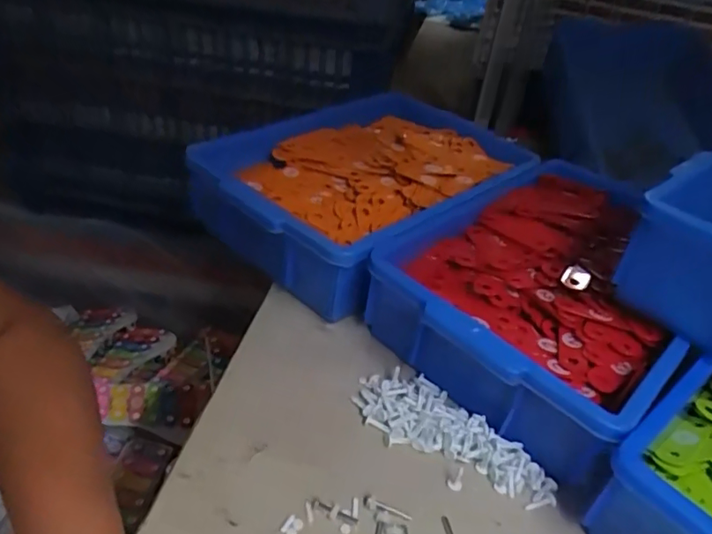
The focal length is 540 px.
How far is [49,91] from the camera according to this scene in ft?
3.45

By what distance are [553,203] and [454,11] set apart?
2.310ft

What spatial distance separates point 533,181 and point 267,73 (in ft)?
1.70

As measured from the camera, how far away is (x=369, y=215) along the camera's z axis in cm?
56.6

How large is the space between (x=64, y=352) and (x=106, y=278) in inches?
30.59

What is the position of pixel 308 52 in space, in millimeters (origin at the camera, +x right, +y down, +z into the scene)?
(-77, -350, 880)

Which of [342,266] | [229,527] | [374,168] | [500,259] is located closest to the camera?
[229,527]

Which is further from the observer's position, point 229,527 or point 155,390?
point 155,390

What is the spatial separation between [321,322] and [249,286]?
1.867ft

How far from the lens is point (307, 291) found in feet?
1.77

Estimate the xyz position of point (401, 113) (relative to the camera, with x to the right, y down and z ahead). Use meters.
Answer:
(0.061, -0.207, 0.726)

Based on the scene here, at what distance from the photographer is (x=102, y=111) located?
1.06 metres

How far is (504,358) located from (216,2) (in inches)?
24.92

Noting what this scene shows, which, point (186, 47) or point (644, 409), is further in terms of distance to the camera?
point (186, 47)

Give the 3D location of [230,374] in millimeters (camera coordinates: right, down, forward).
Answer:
(-111, 95, 478)

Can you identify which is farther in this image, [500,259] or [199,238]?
[199,238]

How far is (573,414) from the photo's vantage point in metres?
0.38

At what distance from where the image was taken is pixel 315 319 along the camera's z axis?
0.54 m

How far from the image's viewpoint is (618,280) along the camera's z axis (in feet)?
1.52

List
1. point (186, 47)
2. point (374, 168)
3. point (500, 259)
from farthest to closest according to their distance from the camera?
point (186, 47) → point (374, 168) → point (500, 259)

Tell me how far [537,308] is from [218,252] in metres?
0.73

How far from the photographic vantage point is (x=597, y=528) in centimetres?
38.6

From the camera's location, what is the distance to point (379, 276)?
46.2cm
